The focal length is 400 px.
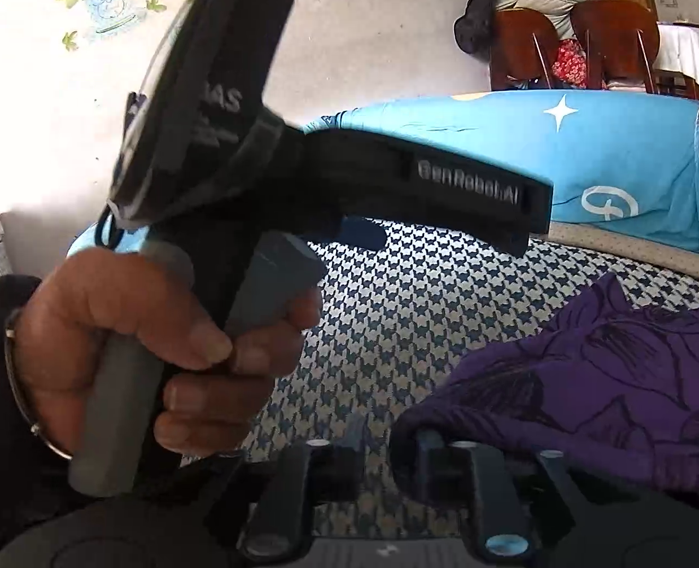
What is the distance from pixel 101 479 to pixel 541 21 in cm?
184.7

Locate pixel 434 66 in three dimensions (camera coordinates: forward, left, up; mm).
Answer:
(1539, -337, 940)

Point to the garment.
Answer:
[656, 376]

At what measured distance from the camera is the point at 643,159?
350 millimetres

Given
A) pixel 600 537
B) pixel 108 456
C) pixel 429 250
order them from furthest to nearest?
pixel 429 250
pixel 108 456
pixel 600 537

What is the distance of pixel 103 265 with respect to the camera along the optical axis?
0.392 feet

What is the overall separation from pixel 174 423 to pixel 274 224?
82mm

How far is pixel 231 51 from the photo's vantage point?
106 millimetres

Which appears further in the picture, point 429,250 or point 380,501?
point 429,250

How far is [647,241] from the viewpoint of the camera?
36.0 cm

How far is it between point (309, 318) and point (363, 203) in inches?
2.44

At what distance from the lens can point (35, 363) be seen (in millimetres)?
117

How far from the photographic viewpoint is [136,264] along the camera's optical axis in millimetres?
121

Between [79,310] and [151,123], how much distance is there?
0.068 m

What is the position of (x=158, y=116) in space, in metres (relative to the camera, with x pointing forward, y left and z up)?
(0.101, 0.055, 0.049)

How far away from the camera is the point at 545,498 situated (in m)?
0.067

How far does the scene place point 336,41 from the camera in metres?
1.273

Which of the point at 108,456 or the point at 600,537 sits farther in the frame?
the point at 108,456
